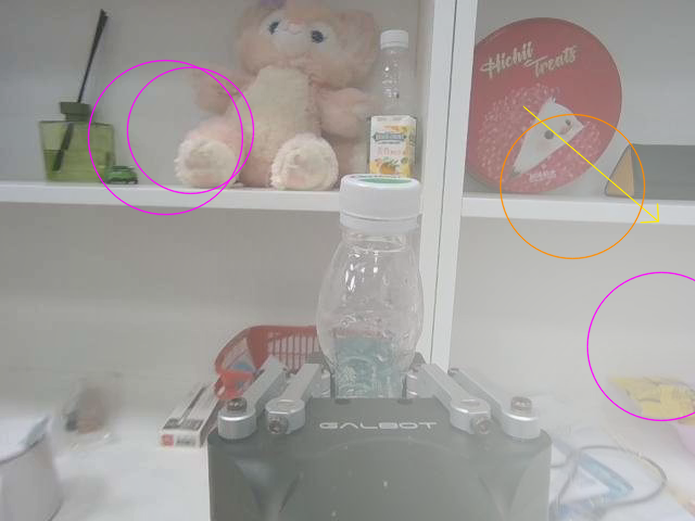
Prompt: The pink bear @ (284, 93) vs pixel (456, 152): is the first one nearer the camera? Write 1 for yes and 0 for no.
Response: 0

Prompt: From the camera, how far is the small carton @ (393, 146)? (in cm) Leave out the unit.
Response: 43.5

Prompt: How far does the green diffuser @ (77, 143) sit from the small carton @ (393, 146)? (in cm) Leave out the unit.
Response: 50.2

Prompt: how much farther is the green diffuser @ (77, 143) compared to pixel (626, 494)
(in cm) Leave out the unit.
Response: 16.9

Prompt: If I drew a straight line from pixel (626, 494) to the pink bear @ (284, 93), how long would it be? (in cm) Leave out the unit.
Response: 61.2

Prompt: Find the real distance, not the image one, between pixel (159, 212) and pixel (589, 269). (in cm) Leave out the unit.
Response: 67.9

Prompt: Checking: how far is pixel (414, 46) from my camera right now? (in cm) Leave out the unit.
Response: 59.1

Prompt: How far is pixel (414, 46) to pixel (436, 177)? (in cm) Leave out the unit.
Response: 28.6

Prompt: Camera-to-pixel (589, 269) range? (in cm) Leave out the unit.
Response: 64.6

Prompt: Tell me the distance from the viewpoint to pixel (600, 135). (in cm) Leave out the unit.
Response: 53.7

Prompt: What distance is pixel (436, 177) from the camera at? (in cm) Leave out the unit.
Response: 41.1

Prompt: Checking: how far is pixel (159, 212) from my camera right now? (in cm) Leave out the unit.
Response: 68.4

